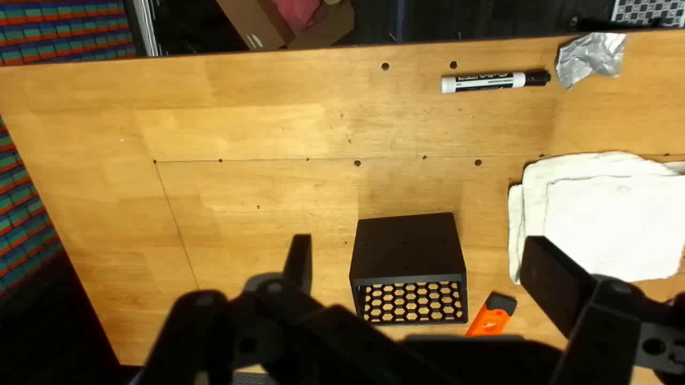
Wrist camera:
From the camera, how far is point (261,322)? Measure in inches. 4.4 in
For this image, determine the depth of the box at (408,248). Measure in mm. 497 mm
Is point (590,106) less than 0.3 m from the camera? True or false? false
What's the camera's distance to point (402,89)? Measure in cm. 48.4 cm
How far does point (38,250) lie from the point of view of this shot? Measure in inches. 34.7 in
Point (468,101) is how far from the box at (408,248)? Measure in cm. 19.6 cm
